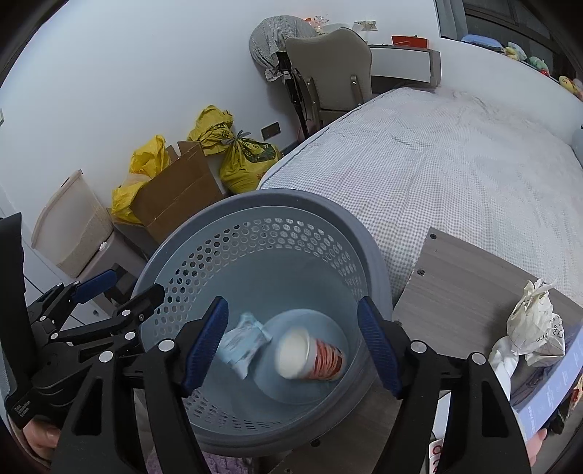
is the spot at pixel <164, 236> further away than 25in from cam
yep
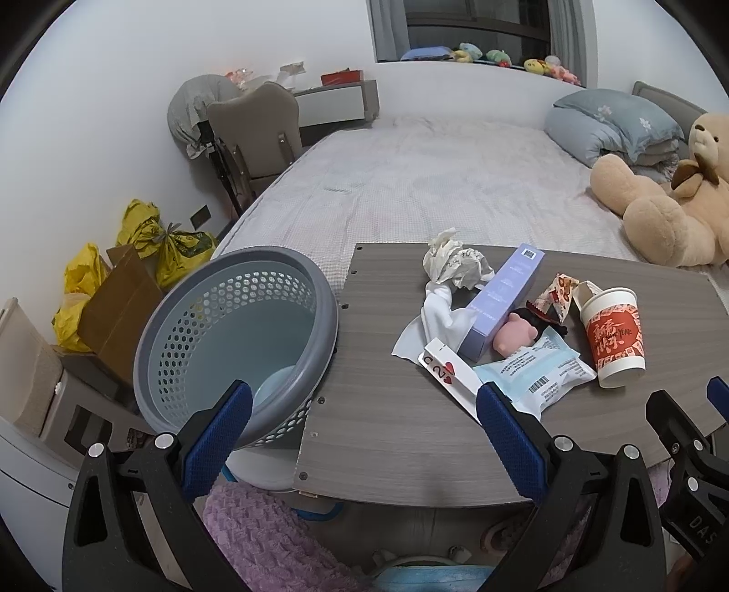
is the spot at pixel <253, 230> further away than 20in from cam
yep
